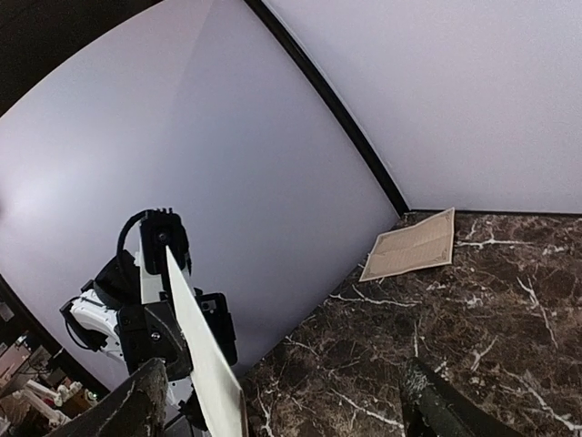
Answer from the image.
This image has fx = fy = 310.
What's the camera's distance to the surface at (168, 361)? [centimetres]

22.0 centimetres

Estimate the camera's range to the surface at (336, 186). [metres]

0.876 metres

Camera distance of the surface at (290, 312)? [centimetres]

83.0 centimetres

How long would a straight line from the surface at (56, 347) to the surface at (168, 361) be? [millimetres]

648 millimetres

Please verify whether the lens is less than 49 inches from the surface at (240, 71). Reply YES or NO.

YES

